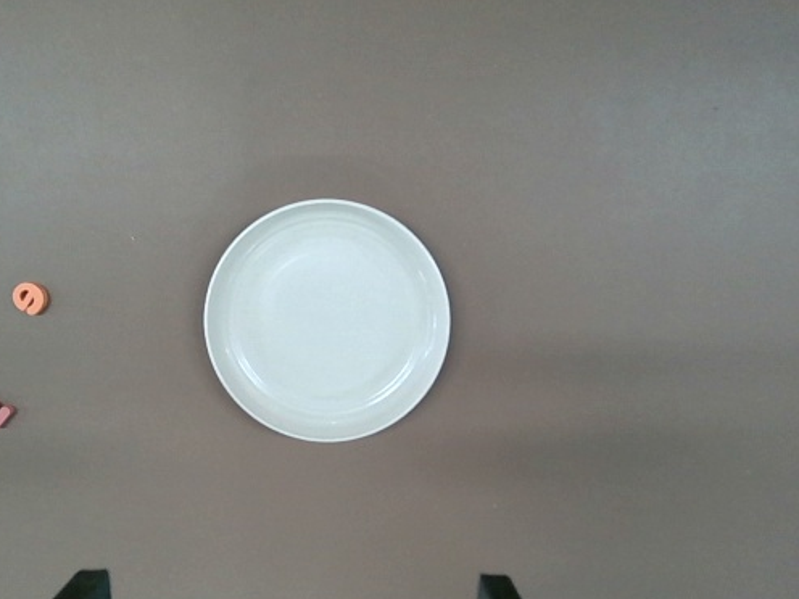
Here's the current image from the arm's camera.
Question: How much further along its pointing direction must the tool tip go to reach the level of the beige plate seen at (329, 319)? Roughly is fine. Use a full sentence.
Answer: To be level with the beige plate seen at (329, 319), the gripper must still advance 0.37 m.

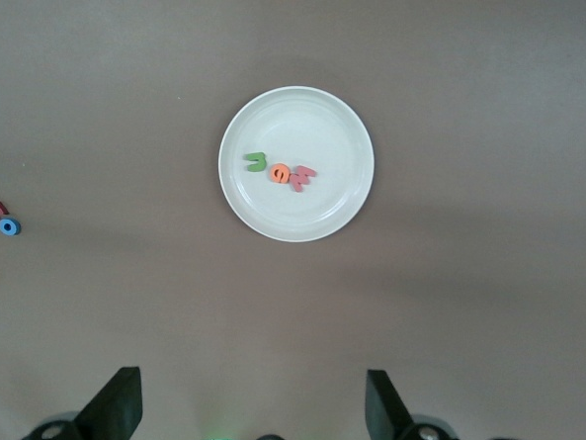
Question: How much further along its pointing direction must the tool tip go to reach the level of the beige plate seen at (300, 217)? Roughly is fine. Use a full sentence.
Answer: To be level with the beige plate seen at (300, 217), the gripper must still advance 0.37 m.

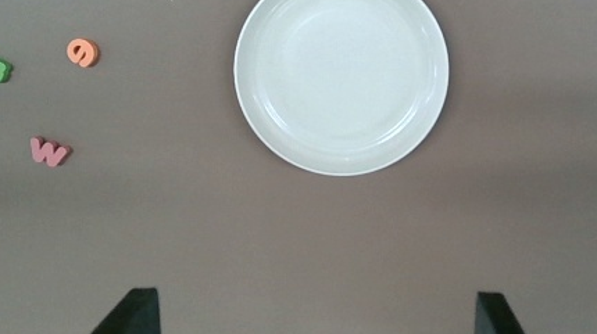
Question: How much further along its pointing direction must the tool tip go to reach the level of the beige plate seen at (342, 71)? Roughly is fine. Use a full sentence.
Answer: To be level with the beige plate seen at (342, 71), the gripper must still advance 0.36 m.

